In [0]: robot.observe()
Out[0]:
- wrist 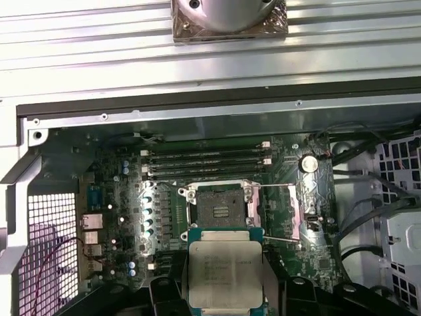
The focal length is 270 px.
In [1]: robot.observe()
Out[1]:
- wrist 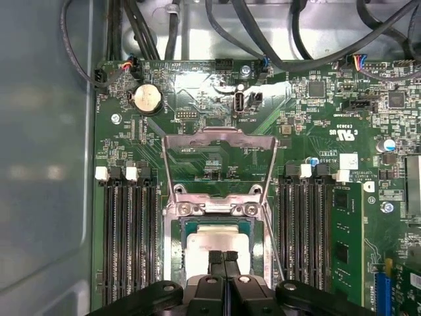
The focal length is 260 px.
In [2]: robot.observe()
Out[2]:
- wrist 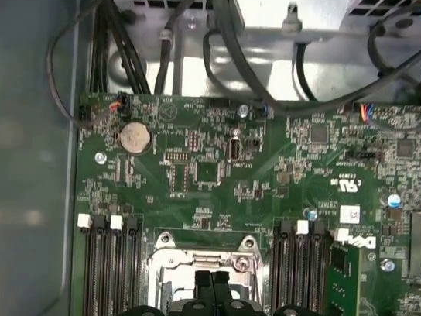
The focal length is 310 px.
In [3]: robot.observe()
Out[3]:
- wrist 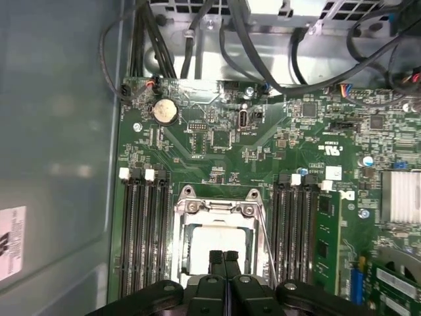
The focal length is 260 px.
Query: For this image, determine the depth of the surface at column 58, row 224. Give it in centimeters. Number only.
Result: 14.7
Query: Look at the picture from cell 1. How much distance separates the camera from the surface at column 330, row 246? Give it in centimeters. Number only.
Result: 17.7
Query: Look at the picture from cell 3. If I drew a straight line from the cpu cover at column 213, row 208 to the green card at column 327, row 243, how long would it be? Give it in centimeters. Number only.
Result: 9.0
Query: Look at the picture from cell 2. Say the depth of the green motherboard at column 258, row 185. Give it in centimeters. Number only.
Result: 20.7
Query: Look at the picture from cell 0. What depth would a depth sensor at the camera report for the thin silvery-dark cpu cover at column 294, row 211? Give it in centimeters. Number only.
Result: 32.5
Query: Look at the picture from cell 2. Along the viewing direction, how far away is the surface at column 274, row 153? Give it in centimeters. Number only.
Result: 20.8
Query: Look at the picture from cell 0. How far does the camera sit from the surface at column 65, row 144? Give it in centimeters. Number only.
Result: 23.3
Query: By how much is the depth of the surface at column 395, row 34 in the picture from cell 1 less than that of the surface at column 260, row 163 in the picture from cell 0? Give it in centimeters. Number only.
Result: 14.2
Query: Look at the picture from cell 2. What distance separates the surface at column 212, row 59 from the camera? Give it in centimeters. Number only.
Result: 22.2
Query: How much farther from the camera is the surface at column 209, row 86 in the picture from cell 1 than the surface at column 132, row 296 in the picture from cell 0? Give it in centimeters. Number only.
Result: 9.1
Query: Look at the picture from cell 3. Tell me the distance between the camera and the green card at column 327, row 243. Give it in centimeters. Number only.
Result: 19.4
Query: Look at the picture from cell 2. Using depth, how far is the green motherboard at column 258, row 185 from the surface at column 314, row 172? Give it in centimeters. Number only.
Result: 3.8
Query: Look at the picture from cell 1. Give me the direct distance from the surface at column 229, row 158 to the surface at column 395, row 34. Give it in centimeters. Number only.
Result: 14.8
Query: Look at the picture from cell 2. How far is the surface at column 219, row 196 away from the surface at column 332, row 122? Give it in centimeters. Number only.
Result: 9.1
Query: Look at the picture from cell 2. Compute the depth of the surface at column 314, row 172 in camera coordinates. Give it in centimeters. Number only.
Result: 20.8
